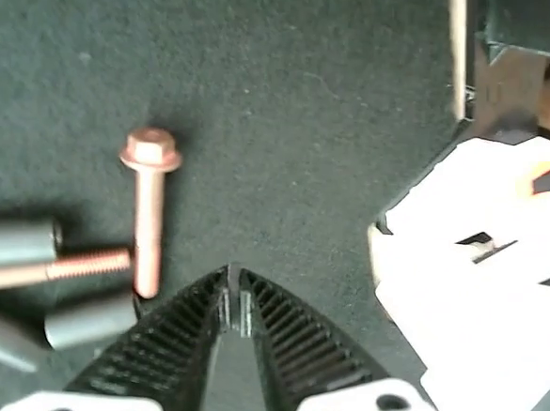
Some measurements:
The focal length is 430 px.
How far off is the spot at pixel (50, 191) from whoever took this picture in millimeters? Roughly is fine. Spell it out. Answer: one hundred fifty-six millimetres
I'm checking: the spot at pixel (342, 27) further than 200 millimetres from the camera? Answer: no
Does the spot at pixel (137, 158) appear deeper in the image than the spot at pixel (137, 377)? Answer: yes
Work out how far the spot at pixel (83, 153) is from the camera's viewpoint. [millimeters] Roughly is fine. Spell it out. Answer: one hundred fifty-two millimetres
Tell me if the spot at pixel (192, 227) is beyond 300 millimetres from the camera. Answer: no
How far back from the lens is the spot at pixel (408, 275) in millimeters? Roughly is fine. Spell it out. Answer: two hundred twenty millimetres
